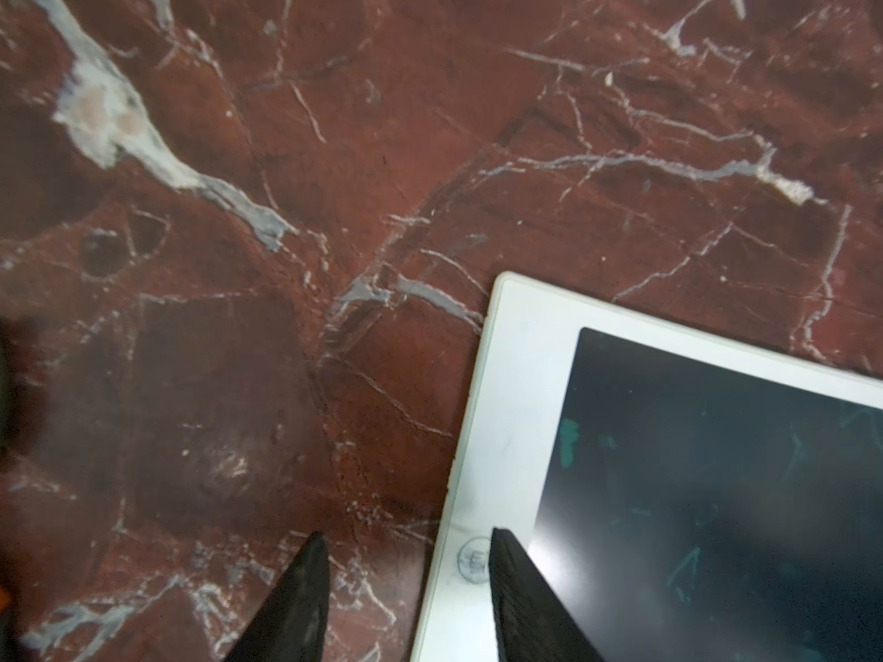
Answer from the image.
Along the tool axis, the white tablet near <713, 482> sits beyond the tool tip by 2.3 centimeters.
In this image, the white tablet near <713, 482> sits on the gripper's right.
